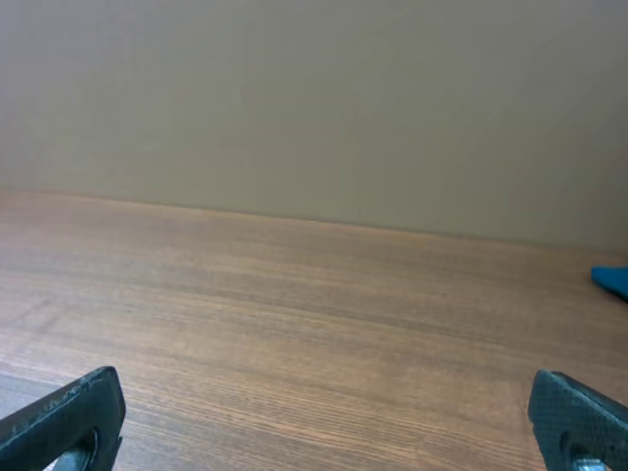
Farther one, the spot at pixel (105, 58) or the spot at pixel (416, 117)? the spot at pixel (105, 58)
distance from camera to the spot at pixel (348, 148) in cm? 59.1cm
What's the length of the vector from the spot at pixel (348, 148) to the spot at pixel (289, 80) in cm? 12.1cm
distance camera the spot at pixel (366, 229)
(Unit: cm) 63.4cm
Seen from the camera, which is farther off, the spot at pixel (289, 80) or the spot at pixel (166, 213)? the spot at pixel (166, 213)
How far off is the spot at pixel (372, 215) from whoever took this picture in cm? 62.5cm
